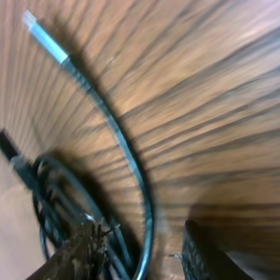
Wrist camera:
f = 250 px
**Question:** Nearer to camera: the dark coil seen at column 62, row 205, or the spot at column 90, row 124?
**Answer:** The spot at column 90, row 124, by the look of it.

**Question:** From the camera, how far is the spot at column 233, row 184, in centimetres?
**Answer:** The depth is 7.7cm.

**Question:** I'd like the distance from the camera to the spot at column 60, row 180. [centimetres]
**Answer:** Its depth is about 17.4cm.

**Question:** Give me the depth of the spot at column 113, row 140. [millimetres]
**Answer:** The spot at column 113, row 140 sits about 117mm away.

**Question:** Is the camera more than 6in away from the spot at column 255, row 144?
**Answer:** no

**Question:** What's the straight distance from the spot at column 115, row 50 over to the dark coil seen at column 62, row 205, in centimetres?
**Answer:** It's about 12.4cm.

